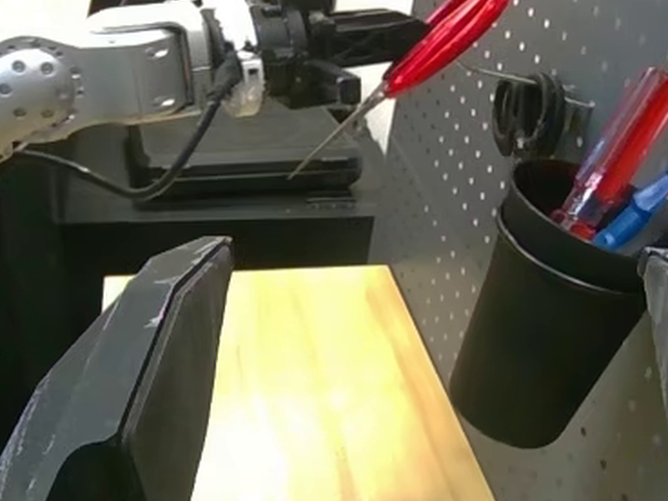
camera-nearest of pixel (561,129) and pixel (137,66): Pixel (137,66).
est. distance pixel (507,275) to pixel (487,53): 296 millimetres.
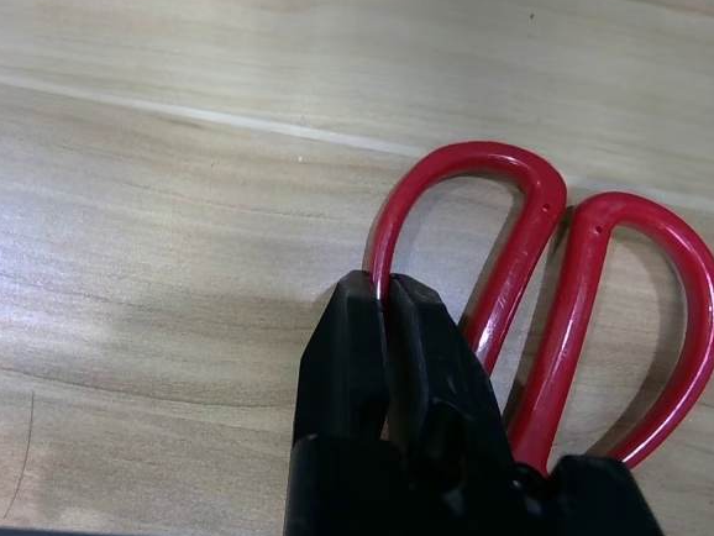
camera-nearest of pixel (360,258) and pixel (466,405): Pixel (466,405).
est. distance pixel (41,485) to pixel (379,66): 139 millimetres.
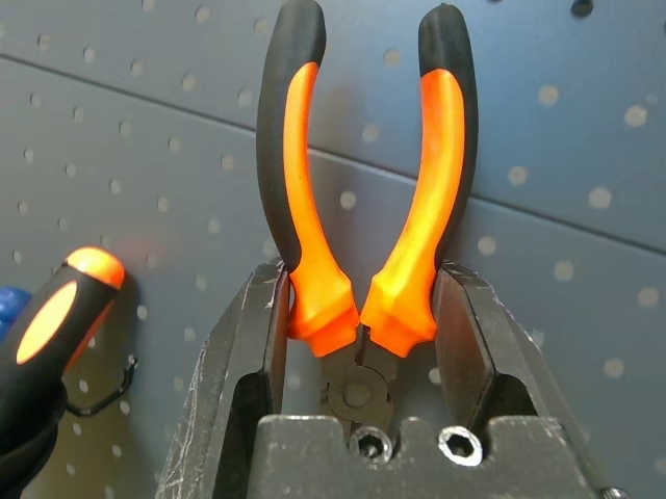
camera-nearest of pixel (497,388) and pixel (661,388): Pixel (497,388).
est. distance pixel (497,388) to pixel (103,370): 189 millimetres.
